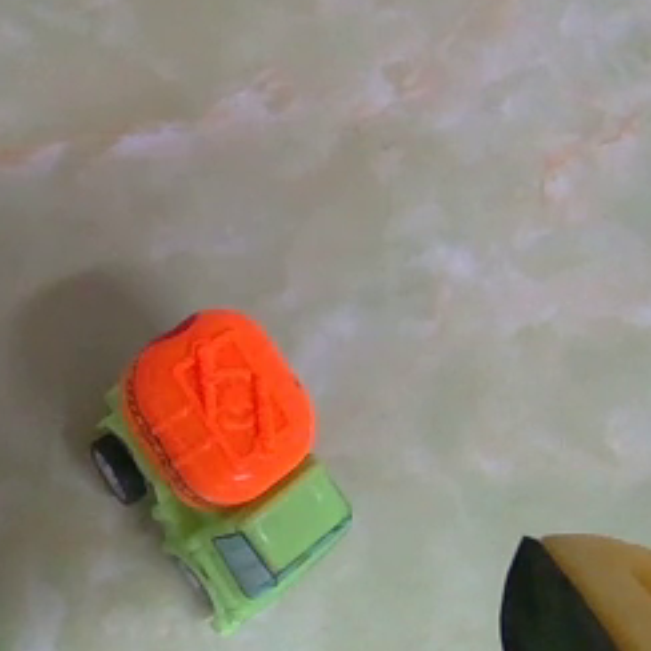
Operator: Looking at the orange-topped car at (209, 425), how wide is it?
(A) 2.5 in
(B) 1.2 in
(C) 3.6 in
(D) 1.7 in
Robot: (D)
